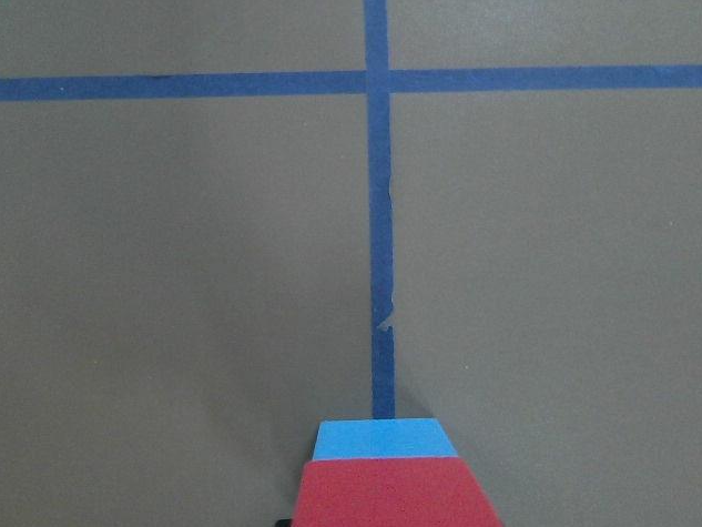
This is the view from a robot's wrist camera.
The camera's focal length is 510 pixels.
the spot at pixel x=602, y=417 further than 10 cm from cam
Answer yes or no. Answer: Yes
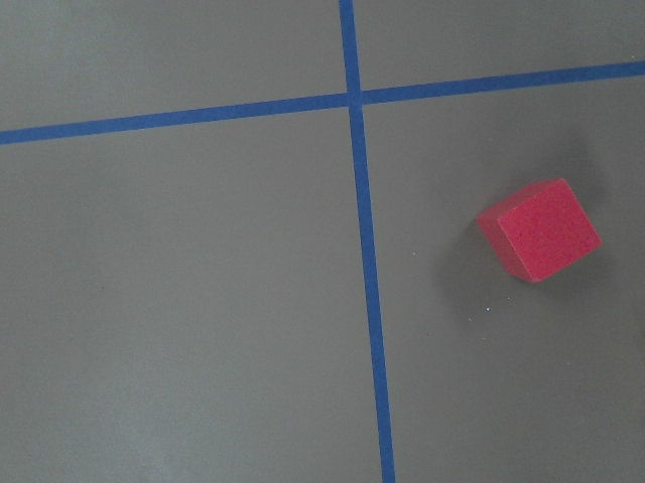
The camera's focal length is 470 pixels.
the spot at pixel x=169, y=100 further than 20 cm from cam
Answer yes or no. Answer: Yes
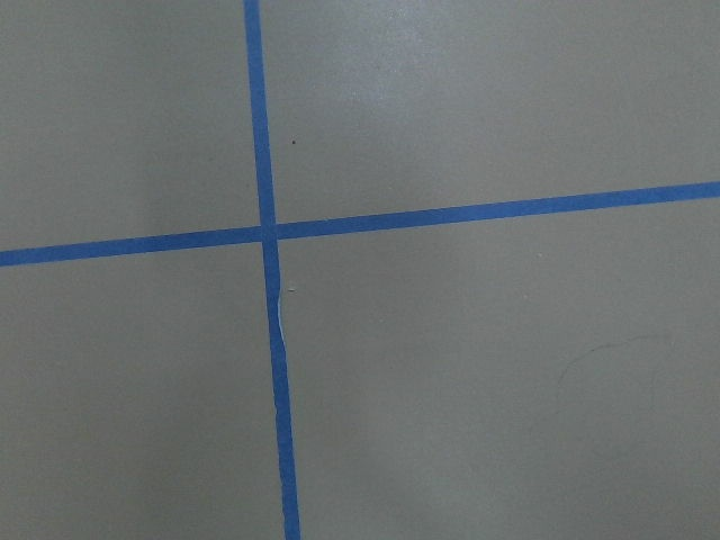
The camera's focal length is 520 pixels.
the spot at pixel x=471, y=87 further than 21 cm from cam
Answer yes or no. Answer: Yes
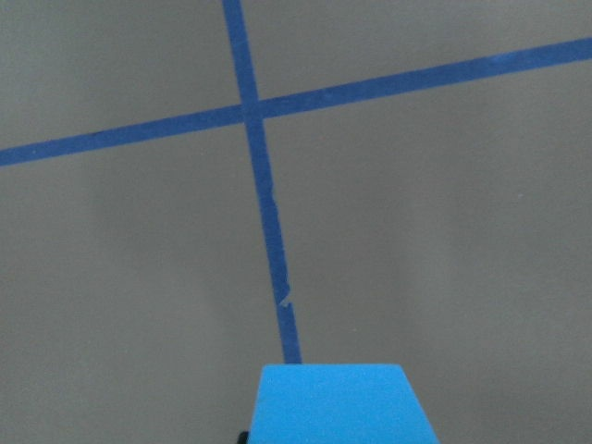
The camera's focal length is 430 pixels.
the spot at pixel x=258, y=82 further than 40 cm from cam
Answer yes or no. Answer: No
